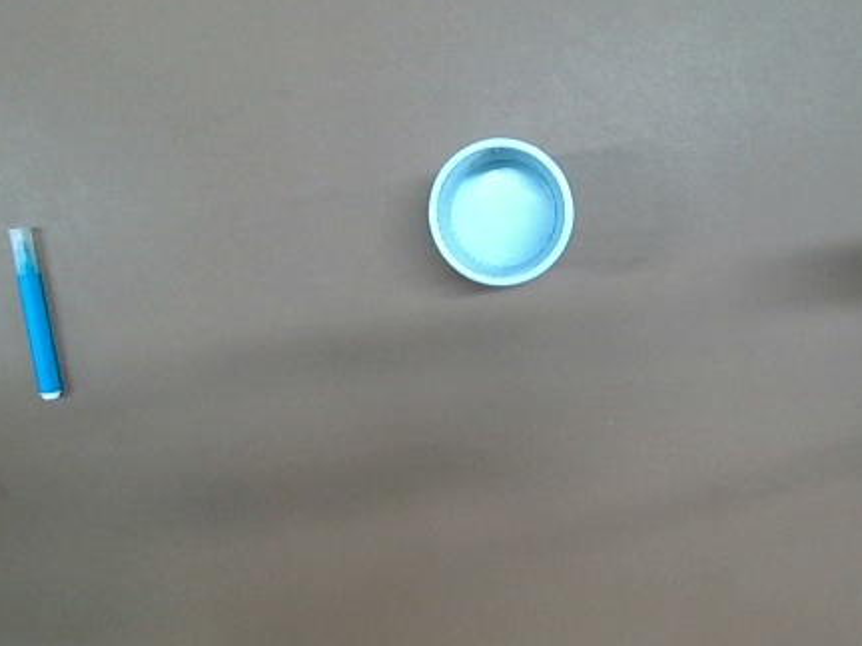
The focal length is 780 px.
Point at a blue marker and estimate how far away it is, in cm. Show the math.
Location: (22, 238)
Edge pixels: (19, 227), (52, 398)
Size in the image = sqrt((52 - 19)^2 + (398 - 227)^2) = 174 px
True size: about 13.1 cm
Distance = focal length * true size / size in the image = 780 * 13.1 / 174 = 58.7 cm
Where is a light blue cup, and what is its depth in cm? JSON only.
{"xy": [501, 212], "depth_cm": 55.2}
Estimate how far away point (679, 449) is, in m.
0.615
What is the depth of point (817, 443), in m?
0.612
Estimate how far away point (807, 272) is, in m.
0.580
